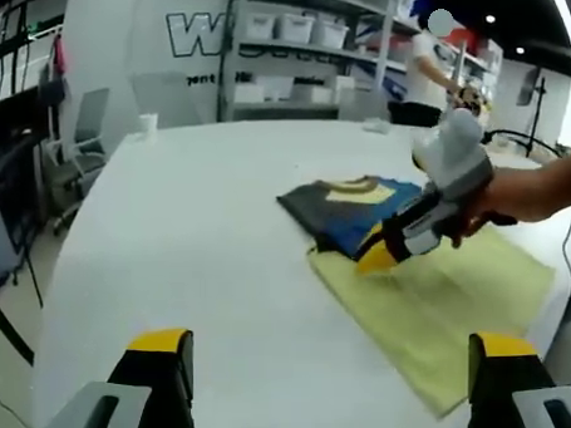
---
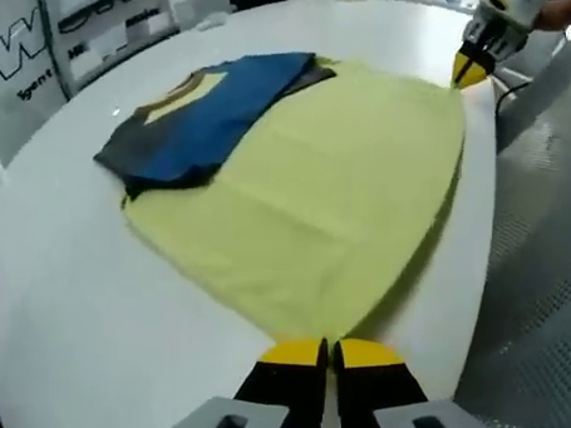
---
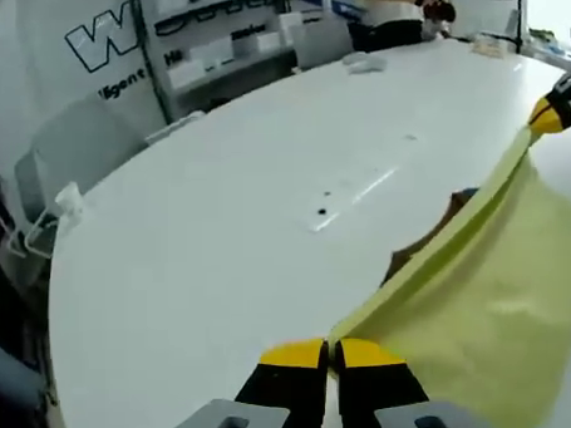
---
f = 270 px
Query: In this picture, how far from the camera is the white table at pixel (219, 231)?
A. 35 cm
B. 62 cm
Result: A. 35 cm
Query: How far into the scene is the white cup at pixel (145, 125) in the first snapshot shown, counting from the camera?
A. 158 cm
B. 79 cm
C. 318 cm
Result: B. 79 cm
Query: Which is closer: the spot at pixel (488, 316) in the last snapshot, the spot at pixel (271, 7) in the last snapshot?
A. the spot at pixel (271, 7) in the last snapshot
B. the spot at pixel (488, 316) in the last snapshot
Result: B. the spot at pixel (488, 316) in the last snapshot
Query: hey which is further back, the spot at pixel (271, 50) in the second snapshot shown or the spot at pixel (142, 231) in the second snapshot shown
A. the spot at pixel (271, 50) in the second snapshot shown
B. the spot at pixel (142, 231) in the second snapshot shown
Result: A. the spot at pixel (271, 50) in the second snapshot shown
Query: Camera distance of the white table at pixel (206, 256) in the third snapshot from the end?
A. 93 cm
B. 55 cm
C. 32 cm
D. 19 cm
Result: C. 32 cm
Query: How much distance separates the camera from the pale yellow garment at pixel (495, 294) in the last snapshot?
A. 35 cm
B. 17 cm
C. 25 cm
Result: B. 17 cm
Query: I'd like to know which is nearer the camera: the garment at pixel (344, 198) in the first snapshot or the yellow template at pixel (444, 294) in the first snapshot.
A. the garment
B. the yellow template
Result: B. the yellow template
